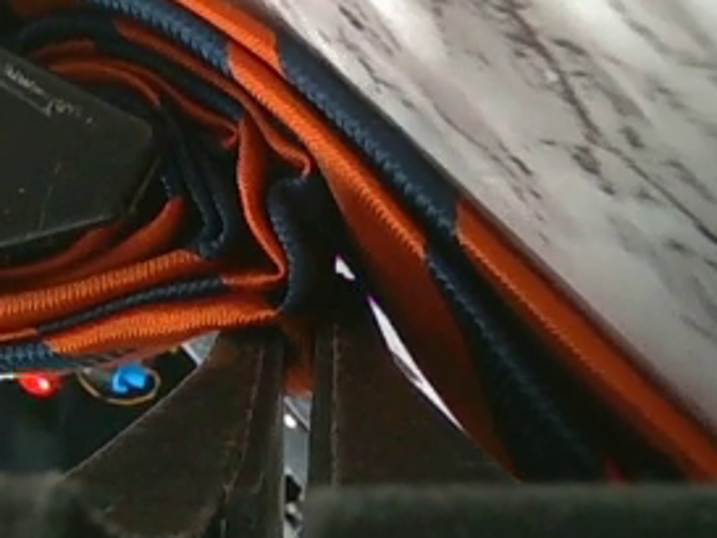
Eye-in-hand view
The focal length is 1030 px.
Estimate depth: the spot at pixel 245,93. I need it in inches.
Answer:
around 4.8 inches
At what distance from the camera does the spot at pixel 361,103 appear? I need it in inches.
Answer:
around 4.3 inches
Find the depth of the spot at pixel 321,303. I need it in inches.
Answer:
around 4.9 inches
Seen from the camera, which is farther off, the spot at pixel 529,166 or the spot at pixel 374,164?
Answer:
the spot at pixel 374,164
